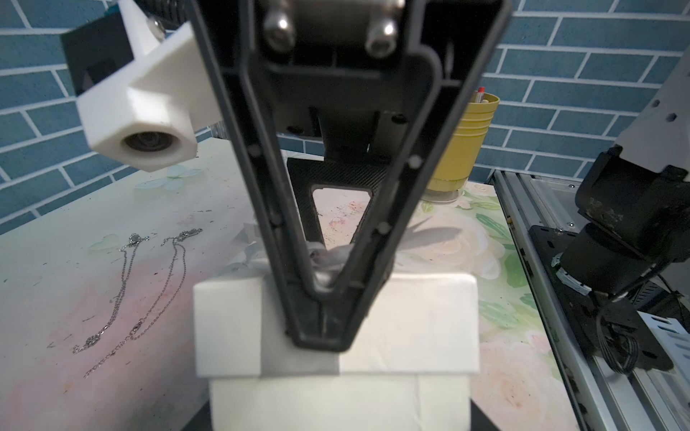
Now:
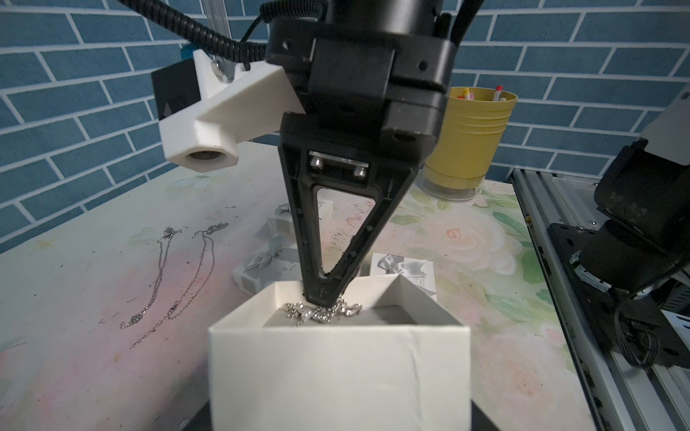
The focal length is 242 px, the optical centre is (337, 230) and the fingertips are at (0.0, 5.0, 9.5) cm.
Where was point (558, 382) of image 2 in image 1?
[545, 392]
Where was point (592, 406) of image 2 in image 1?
[578, 414]
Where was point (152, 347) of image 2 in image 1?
[111, 373]
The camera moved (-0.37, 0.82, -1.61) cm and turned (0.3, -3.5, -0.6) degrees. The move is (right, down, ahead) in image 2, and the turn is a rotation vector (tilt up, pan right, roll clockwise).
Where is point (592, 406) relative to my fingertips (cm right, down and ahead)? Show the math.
In image 1: (578, 414)
Lens distortion: small
Without the rotation = (578, 414) rotated by (-0.3, 3.5, 0.6) degrees = (608, 431)
Shift in y = 431 - 406 = 25 px
Pixels from centre = 431 - 230 = 201 px
Depth = (focal length * move down - pixels from centre * move ahead) / shift = (242 * 0.82 - 201 * (-1.61)) / 25 = (198.44 - (-323.61)) / 25 = 522.05 / 25 = 20.9 cm
Right of the camera ~ 22.2 cm
Down from the camera ~ 14.2 cm
From the fingertips = (right, down, depth) - fingertips = (22.2, 14.2, 20.9) - (0.0, 5.0, 9.5) = (22.2, 9.2, 11.4) cm
Between the fingers? no
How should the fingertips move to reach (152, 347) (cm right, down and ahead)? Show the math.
In image 1: (111, 373)
Lens distortion: small
Without the rotation = (111, 373) rotated by (-0.3, 3.5, 0.6) degrees = (135, 365)
Shift in y = 365 - 347 = 18 px
Pixels from centre = 365 - 230 = 135 px
Depth = (focal length * move down - pixels from centre * move ahead) / shift = (242 * 0.82 - 135 * (-1.61)) / 18 = (198.44 - (-217.35)) / 18 = 415.79 / 18 = 23.1 cm
Right of the camera ~ -17.6 cm
Down from the camera ~ 10.4 cm
From the fingertips = (right, down, depth) - fingertips = (-17.6, 10.4, 23.1) - (0.0, 5.0, 9.5) = (-17.6, 5.4, 13.6) cm
Between the fingers? no
